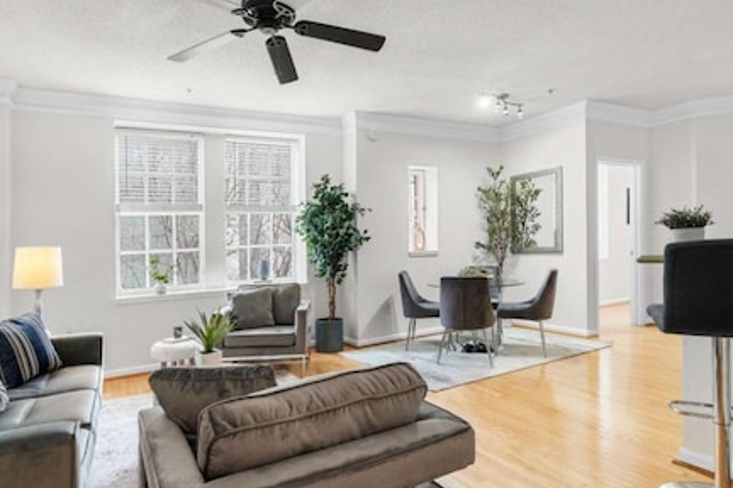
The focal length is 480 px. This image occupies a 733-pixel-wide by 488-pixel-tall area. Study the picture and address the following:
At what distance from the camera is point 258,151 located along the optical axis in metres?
5.55

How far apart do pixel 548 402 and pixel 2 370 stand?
11.9 ft

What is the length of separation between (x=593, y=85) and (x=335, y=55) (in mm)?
2836

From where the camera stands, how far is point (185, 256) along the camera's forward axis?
507cm

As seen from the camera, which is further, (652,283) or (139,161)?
(652,283)

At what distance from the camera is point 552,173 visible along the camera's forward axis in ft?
20.2

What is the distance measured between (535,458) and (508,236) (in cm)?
412

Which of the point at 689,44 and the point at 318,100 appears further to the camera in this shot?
the point at 318,100

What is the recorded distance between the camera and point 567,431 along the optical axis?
3.15m

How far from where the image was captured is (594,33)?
3646mm

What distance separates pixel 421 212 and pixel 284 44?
13.1 ft

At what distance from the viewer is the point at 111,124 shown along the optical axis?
4568 mm

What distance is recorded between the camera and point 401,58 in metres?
3.95

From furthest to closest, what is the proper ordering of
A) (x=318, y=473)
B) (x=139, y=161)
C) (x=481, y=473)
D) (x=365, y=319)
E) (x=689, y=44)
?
(x=365, y=319)
(x=139, y=161)
(x=689, y=44)
(x=481, y=473)
(x=318, y=473)

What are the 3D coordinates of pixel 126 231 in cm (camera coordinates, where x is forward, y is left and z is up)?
(477, 250, 13)

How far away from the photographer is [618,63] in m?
4.36

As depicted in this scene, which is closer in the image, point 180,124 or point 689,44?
point 689,44

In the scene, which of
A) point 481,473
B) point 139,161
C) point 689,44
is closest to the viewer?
point 481,473

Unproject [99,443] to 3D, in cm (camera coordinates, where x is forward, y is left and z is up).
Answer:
(289, 169, -126)

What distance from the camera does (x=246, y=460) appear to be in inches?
43.4

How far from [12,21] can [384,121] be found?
381 centimetres

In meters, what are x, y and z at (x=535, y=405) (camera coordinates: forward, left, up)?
(3.61, -1.24, -1.20)

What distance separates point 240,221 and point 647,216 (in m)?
5.07
